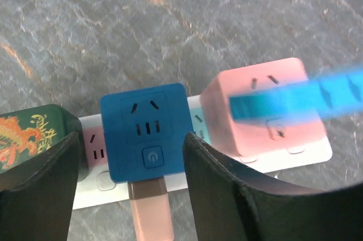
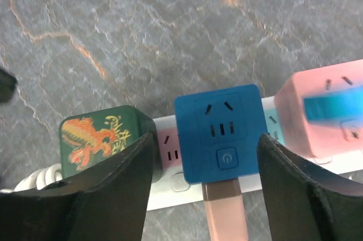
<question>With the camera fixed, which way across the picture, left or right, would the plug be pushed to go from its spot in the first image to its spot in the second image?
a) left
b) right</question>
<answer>b</answer>
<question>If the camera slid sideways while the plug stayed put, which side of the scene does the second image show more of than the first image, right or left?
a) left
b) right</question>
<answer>a</answer>
